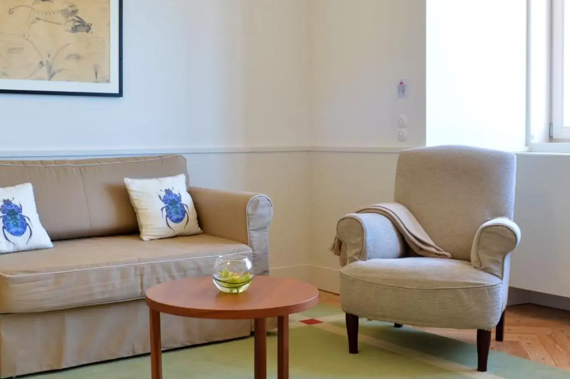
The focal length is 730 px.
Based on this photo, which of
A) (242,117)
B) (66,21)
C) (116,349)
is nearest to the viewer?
(116,349)

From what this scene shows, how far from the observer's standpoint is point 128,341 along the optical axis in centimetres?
327

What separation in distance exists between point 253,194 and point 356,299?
2.38 ft

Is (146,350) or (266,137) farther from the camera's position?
(266,137)

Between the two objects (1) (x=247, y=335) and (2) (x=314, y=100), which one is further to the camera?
(2) (x=314, y=100)

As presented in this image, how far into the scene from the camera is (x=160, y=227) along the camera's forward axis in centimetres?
372

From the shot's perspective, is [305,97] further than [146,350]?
Yes

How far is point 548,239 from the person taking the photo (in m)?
4.17

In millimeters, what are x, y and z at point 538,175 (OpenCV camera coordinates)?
(1414, -83, 4194)

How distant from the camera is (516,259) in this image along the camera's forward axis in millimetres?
4332

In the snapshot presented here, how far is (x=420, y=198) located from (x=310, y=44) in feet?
5.43

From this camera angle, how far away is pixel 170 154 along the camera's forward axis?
4346 millimetres

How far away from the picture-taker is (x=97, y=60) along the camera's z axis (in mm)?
4039

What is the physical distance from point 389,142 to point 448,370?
1622 mm

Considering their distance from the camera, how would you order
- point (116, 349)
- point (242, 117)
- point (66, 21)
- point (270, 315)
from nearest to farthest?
1. point (270, 315)
2. point (116, 349)
3. point (66, 21)
4. point (242, 117)

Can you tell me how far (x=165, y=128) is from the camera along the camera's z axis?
4.38 m

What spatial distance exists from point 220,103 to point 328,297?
140cm

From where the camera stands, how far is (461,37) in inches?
170

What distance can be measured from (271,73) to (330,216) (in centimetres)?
103

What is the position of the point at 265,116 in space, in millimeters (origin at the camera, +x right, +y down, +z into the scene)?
(-132, -484, 4820)

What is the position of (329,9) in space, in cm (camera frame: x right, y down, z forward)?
(29, -119, 482)

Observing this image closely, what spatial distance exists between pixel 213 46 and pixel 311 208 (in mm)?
1294

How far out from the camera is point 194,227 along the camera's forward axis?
12.6 feet
